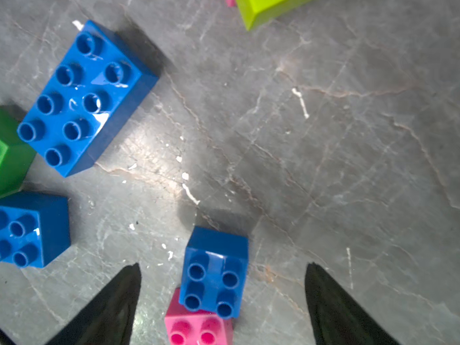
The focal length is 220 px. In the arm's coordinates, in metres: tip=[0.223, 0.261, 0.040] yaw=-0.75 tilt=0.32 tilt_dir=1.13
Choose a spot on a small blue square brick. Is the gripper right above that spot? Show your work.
Small blue square brick: at (217, 252)
Going straight down, the gripper lands at: (227, 261)
Offset right in the image ≈ -0.004 m
Offset up in the image ≈ 0.003 m
Image right, in the arm's axes = (cos(yaw), sin(yaw)) = (cos(-0.75), sin(-0.75)) = (0.732, -0.682)
Image up, in the arm's axes = (-sin(yaw), cos(yaw)) = (0.682, 0.732)
Move = offset right · image right + offset up · image up = -0.004 · (0.732, -0.682) + 0.003 · (0.682, 0.732) = (-0.001, 0.005) m
Target = tip + move = (0.223, 0.261) + (-0.001, 0.005) = (0.222, 0.266) m
Length of the move = √((-0.001)² + 0.005²) = 0.005 m
Lined up (within 0.02 m)? 0.005 < 0.02, so yes
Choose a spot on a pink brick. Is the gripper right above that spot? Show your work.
Pink brick: at (197, 329)
Going straight down, the gripper lands at: (227, 261)
Offset right in the image ≈ -0.015 m
Offset up in the image ≈ -0.038 m
Image right, in the arm's axes = (cos(yaw), sin(yaw)) = (cos(-0.75), sin(-0.75)) = (0.732, -0.682)
Image up, in the arm's axes = (-sin(yaw), cos(yaw)) = (0.682, 0.732)
Move = offset right · image right + offset up · image up = -0.015 · (0.732, -0.682) + (-0.038) · (0.682, 0.732) = (-0.037, -0.018) m
Target = tip + move = (0.223, 0.261) + (-0.037, -0.018) = (0.186, 0.243) m
Length of the move = √((-0.037)² + (-0.018)²) = 0.041 m
Lined up (within 0.02 m)? 0.041 ≥ 0.02, so no
